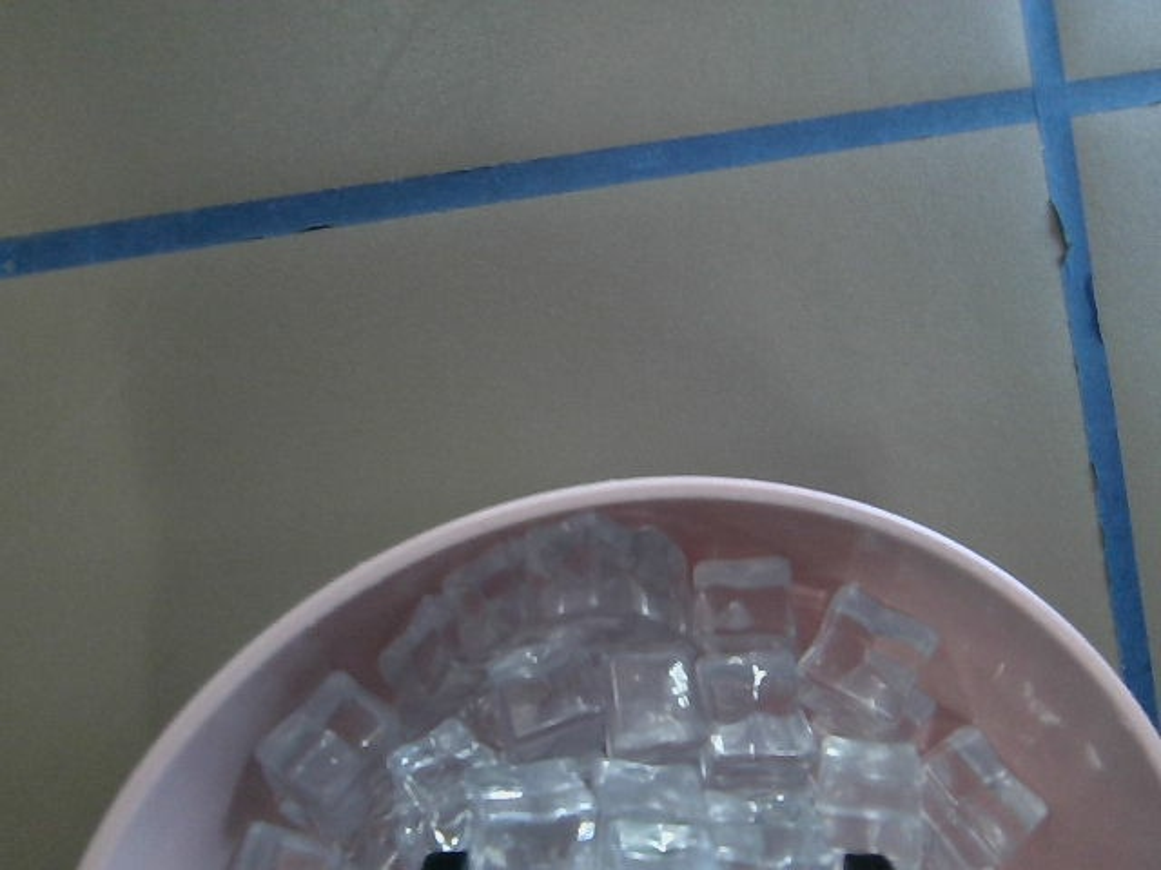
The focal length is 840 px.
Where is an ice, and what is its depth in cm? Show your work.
Pixel: (982, 811)
Opposite edges: (931, 838), (1009, 770)
Span in pixels = √((1009 - 931)² + (838 - 770)²) = 103 px
Physical span ≈ 2.3 cm
Depth = focal length × physical span / span in pixels = 840 × 2.3 / 103 = 18.8 cm
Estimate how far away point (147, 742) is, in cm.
22.1
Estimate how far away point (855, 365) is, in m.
0.240
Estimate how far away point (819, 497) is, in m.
0.136
